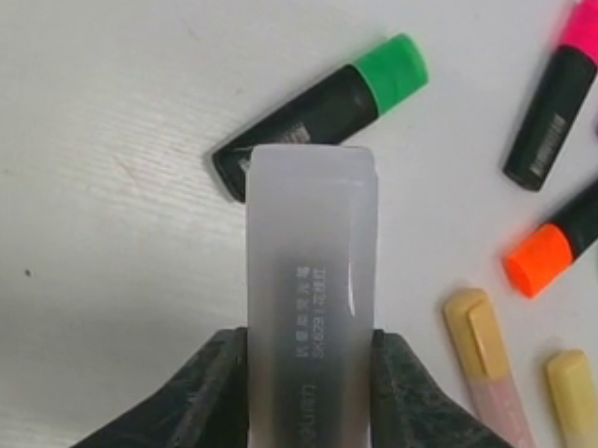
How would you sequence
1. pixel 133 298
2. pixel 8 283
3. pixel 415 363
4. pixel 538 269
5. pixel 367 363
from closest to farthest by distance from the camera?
pixel 415 363 < pixel 367 363 < pixel 8 283 < pixel 133 298 < pixel 538 269

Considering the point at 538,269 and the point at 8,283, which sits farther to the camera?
the point at 538,269

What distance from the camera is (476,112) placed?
0.373m

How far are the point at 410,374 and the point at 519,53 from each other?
0.304m

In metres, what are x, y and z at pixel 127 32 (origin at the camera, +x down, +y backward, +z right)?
(-0.072, -0.294, -0.064)

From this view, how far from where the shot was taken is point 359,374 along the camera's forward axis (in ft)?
0.461

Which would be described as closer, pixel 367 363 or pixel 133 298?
pixel 367 363

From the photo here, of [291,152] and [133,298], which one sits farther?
[133,298]

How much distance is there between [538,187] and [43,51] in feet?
0.788

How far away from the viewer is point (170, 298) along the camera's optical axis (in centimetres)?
30.6

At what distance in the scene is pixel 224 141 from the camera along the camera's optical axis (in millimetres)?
314

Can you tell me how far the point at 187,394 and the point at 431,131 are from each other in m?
0.274

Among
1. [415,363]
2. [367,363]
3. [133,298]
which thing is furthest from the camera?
[133,298]

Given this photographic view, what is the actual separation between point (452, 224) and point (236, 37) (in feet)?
0.451

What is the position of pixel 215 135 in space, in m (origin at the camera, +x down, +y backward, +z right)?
(-0.035, -0.311, -0.033)

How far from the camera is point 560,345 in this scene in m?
0.409

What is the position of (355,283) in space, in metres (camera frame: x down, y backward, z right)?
(0.011, -0.134, 0.010)

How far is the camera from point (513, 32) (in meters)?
0.381

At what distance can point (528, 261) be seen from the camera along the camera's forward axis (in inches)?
14.82

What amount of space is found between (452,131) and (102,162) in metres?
0.167

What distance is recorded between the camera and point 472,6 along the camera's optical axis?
1.210ft

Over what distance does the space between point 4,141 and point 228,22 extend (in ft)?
0.323

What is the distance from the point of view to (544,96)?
1.253ft
